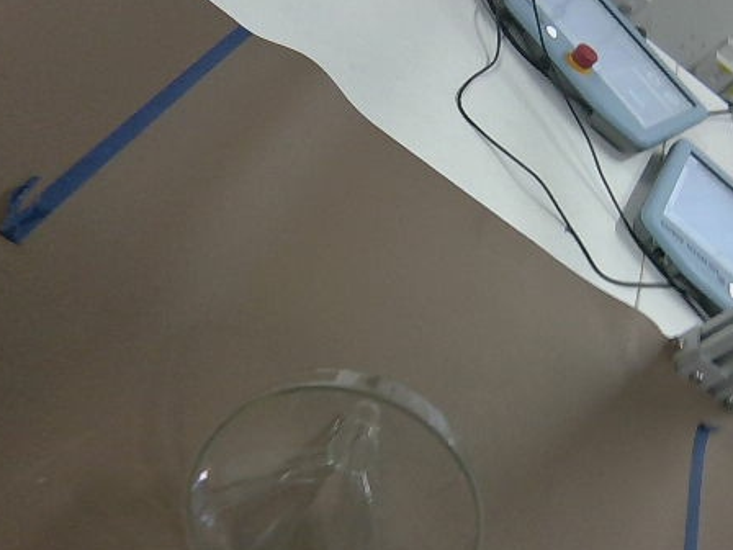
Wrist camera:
The depth of pixel (224, 74) is 465 millimeters.
Between pixel (619, 56) and pixel (136, 549), the nearer to the camera turns out to be pixel (136, 549).
Looking through the camera, pixel (105, 347) is about 339 millimeters away.
